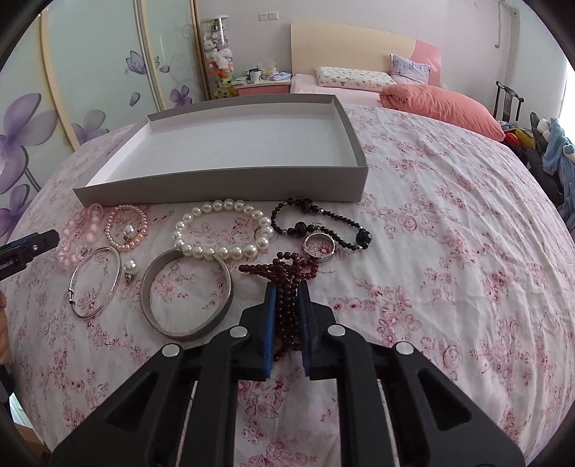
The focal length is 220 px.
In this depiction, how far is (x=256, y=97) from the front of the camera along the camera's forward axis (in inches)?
11.33

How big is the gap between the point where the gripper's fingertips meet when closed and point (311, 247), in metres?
0.04

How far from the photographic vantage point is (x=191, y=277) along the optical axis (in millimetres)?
137

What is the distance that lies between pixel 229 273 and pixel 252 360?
7.1 centimetres

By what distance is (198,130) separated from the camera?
0.934ft

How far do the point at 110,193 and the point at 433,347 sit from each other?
299 mm

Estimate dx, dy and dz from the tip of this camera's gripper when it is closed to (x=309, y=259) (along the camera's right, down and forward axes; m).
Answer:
(0.013, -0.020, 0.012)

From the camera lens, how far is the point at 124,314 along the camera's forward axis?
0.12m

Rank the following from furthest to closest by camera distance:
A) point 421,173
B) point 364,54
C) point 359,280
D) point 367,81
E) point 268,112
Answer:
1. point 364,54
2. point 367,81
3. point 268,112
4. point 421,173
5. point 359,280

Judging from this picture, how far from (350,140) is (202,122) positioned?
0.24 m

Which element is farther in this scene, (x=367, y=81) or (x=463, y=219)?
(x=367, y=81)

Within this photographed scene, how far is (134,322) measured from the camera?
11.4cm

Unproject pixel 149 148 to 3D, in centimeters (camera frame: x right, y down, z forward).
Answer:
(-20.4, -12.5, 26.6)

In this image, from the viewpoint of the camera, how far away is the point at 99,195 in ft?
0.58

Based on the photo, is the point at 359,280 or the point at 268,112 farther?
the point at 268,112

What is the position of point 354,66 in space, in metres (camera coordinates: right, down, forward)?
(0.619, -1.524, 1.542)

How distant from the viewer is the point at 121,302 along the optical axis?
123mm

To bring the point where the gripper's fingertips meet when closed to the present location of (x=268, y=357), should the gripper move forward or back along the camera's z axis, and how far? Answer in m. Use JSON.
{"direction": "back", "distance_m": 0.061}

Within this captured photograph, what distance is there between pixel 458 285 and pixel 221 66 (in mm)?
2192

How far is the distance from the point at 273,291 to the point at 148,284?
0.303ft

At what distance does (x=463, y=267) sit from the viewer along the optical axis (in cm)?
12.8

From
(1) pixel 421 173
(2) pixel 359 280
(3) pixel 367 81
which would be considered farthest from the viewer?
(3) pixel 367 81

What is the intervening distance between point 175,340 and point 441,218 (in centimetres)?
22.1

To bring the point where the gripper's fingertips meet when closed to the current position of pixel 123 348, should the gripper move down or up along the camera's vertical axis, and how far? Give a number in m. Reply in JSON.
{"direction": "down", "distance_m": 0.039}

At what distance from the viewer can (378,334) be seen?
0.11m

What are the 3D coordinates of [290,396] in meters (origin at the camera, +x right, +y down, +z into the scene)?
(0.002, 0.082, 0.090)
